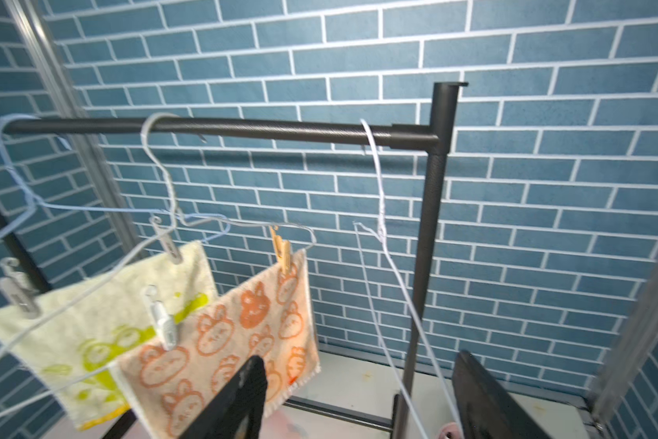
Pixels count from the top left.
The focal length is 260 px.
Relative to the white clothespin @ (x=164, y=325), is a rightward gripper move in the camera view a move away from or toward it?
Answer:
away from
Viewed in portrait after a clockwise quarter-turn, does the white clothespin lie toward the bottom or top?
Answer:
top
